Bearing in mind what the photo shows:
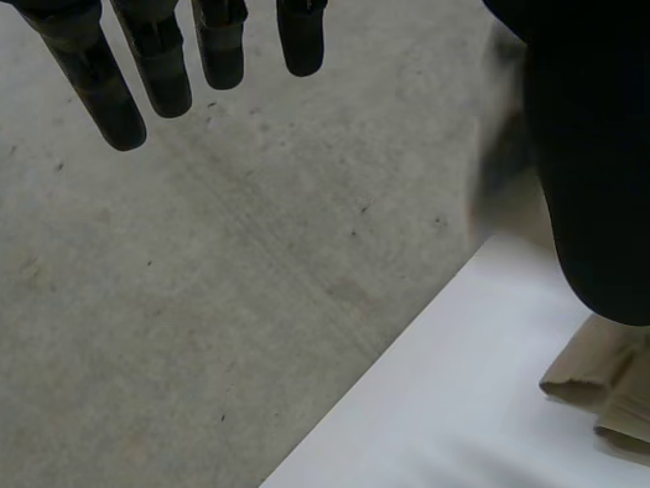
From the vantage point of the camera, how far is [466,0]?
805mm

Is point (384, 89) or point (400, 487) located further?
point (384, 89)

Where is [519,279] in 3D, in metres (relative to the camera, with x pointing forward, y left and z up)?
(0.541, -0.216, -0.040)

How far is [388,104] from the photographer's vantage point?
750 mm

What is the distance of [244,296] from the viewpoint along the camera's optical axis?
66.6cm

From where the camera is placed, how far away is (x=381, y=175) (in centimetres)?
73.4

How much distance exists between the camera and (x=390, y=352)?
26.41 inches

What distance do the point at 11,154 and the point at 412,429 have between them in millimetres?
591

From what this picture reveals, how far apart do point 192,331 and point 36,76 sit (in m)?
0.397

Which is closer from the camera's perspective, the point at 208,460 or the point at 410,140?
the point at 208,460

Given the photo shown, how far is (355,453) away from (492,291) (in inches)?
9.57

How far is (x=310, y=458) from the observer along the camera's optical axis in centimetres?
57.7

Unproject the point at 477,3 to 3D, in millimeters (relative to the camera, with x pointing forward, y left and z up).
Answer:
(810, -250, 396)

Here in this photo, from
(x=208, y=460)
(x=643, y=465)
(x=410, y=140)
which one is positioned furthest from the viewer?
(x=410, y=140)

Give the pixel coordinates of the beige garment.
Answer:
(644, 393)

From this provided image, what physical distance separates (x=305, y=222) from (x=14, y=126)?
0.401 m

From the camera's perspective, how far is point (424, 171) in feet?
2.463

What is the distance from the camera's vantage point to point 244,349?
0.657m
